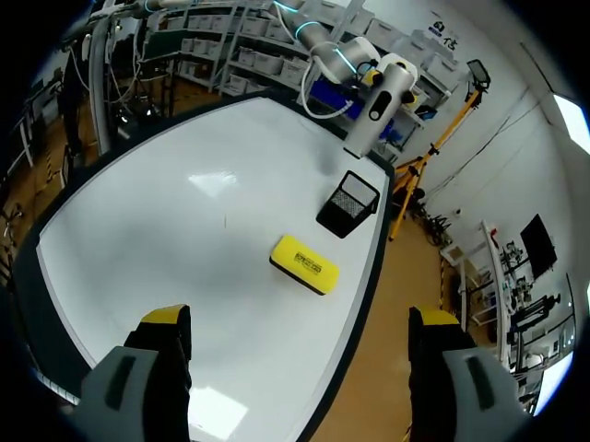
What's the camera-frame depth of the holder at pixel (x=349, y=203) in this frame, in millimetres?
326
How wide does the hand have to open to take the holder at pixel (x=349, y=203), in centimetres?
7.4
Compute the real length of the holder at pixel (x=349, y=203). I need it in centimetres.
11.9
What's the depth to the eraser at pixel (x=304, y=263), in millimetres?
293
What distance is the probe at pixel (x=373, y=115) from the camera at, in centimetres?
26.2
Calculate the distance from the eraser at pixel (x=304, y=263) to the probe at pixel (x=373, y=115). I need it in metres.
0.264
